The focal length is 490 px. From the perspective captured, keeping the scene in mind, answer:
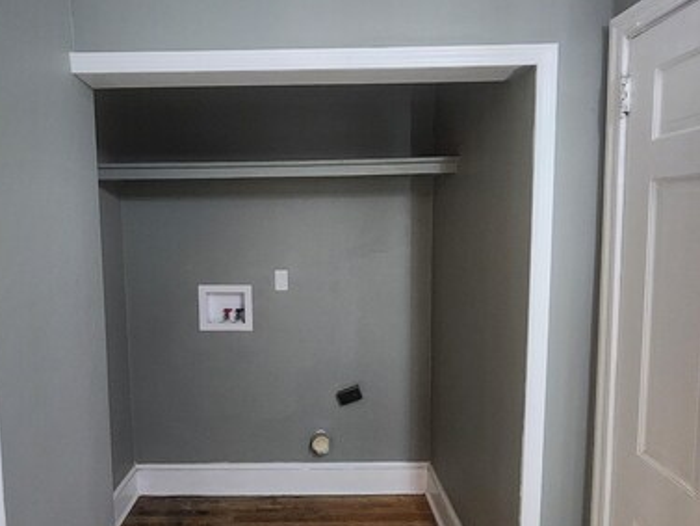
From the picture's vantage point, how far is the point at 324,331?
2.69 meters

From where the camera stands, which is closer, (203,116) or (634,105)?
(634,105)

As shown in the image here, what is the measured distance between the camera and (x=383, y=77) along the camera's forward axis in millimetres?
1441

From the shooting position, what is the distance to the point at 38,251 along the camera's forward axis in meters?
1.08

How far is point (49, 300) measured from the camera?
3.73ft

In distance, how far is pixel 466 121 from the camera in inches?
81.3

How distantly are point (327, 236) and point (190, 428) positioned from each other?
1336 millimetres

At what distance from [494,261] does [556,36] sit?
72 cm

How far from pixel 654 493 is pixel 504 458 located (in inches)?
19.4

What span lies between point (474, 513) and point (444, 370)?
25.8 inches

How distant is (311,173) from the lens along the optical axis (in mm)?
2146

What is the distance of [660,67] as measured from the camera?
1208 millimetres

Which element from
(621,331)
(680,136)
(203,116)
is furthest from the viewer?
(203,116)

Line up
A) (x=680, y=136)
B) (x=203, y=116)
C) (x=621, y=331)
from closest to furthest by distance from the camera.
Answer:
(x=680, y=136), (x=621, y=331), (x=203, y=116)

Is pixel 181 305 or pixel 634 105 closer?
pixel 634 105

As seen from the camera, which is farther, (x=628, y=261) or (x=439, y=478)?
(x=439, y=478)

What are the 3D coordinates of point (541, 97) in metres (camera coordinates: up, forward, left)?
(0.46, 1.41, -0.52)

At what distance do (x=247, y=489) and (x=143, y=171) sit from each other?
1.86m

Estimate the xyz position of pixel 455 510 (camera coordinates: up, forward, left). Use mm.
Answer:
(-1150, 2342, -476)

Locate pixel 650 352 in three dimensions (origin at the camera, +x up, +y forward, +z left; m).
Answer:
(-0.21, 1.26, -0.72)

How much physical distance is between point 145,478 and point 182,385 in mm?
593

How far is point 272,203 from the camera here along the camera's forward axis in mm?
2569

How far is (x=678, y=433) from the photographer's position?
1.18 m
